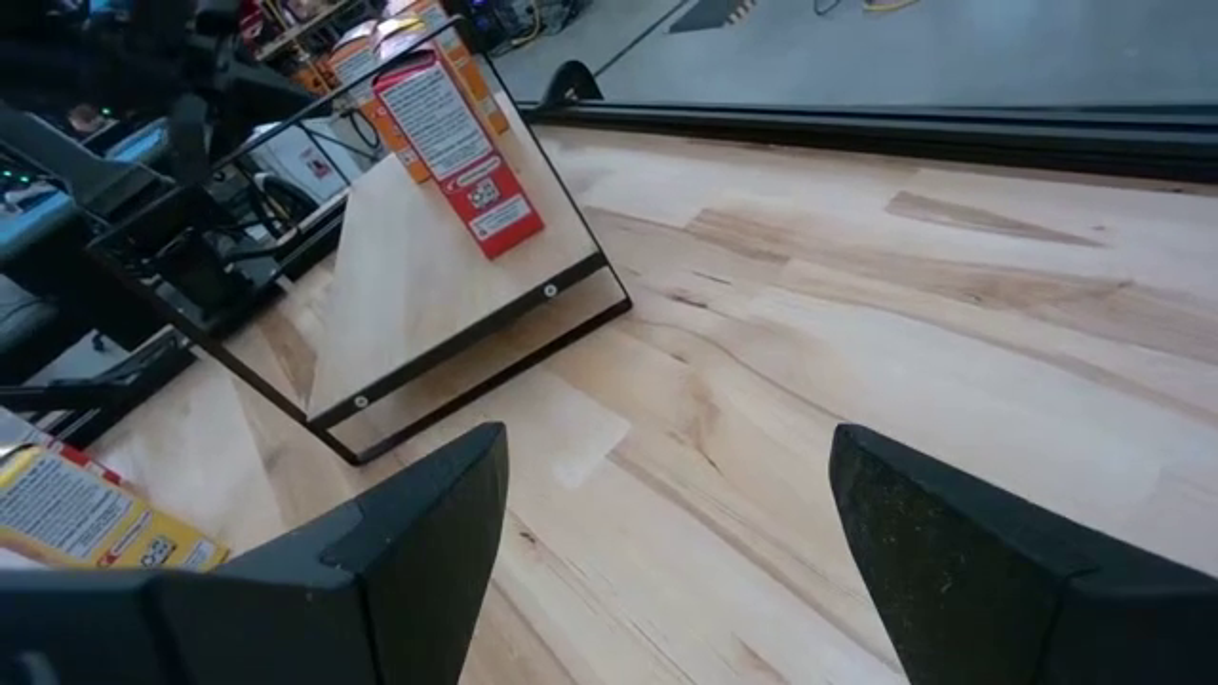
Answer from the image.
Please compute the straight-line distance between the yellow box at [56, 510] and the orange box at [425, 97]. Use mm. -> ~284 millimetres.
